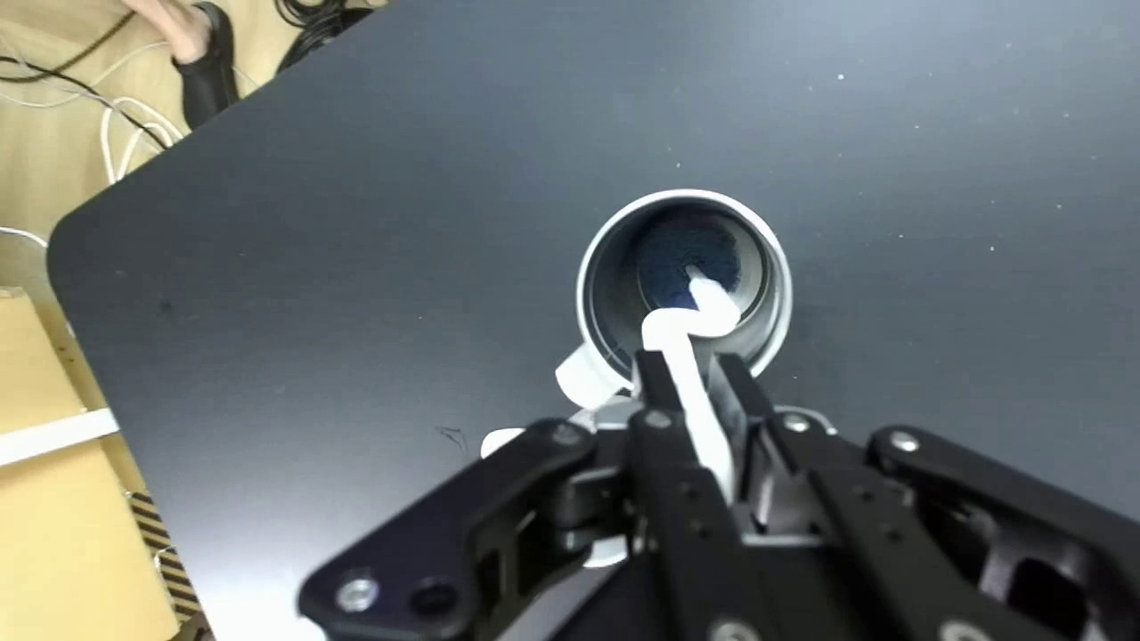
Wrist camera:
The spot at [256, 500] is 0.0 centimetres above the tabletop.
